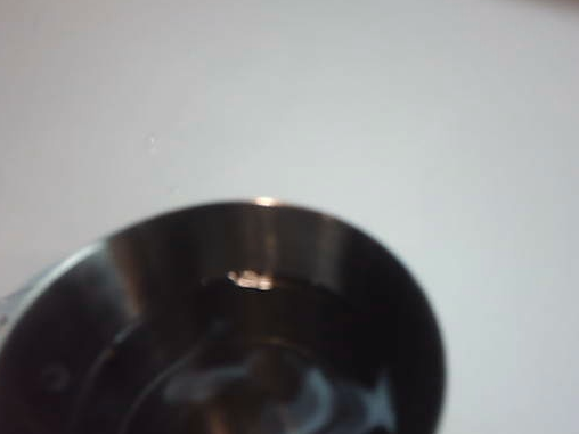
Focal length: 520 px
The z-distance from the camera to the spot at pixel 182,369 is 6.8 inches.
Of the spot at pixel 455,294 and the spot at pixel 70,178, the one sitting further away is the spot at pixel 70,178.
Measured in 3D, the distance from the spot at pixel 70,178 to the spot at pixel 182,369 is 7.1 inches.
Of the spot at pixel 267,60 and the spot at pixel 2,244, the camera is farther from the spot at pixel 267,60.
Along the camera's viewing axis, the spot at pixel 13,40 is 17.0 inches out.
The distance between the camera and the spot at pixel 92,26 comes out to 17.2 inches.
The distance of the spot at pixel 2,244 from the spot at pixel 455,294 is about 9.0 inches.
